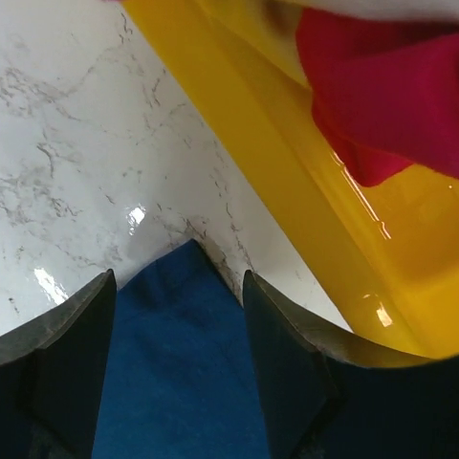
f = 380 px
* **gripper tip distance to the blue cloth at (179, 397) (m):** 0.074
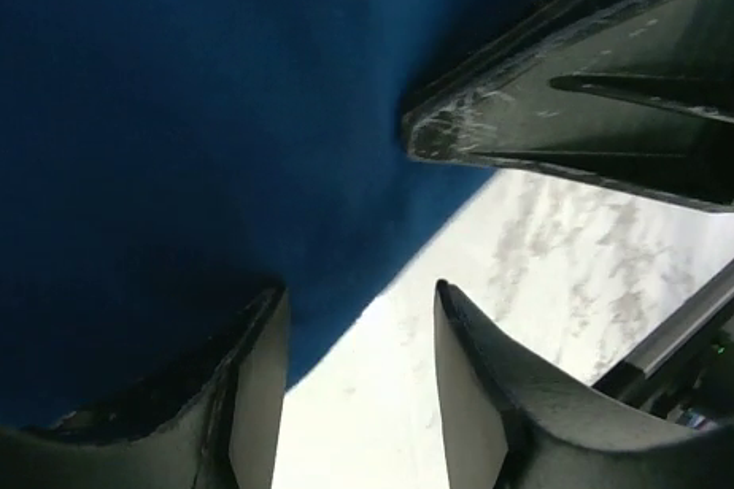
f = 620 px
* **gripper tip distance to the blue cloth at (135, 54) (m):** 0.073
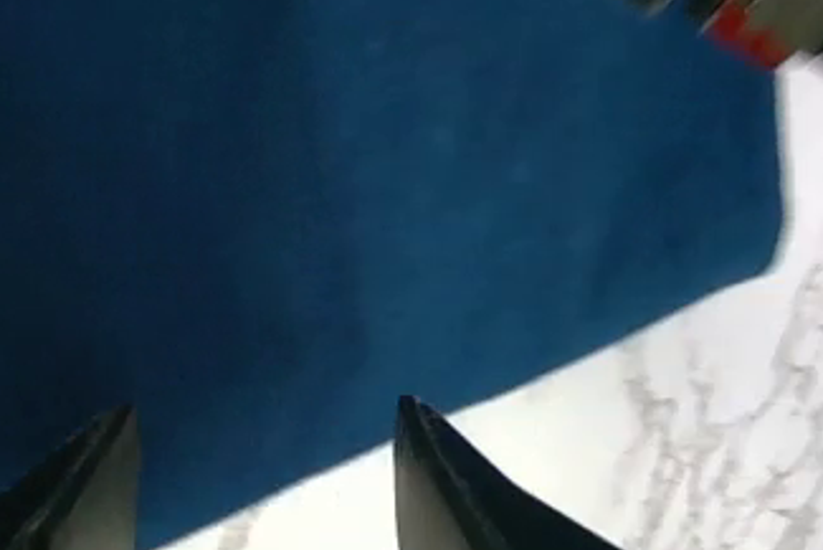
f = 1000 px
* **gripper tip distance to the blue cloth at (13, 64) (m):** 0.064
